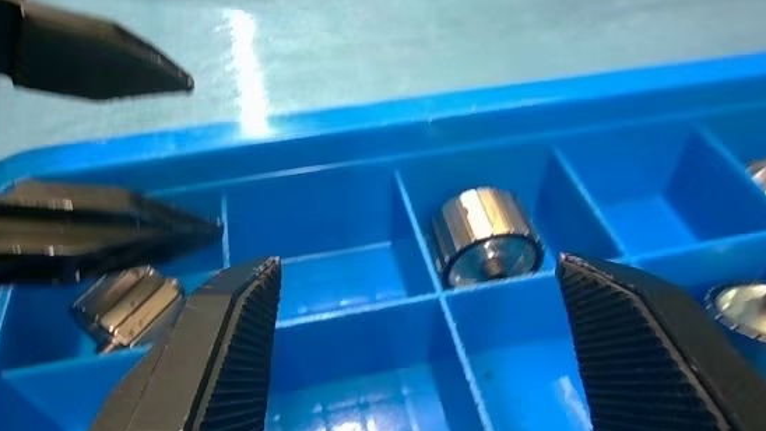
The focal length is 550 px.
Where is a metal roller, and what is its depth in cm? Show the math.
Pixel: (487, 239)
Opposite edges: (435, 243), (531, 226)
Size in pixels = sqrt((531 - 435)^2 + (243 - 226)^2) = 97 px
Actual size: about 3.0 cm
Distance from the camera = focal length * actual size / size in pixels = 550 * 3.0 / 97 = 17.0 cm
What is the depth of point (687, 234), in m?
0.200
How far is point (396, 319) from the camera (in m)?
0.156
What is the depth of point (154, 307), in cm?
15.3
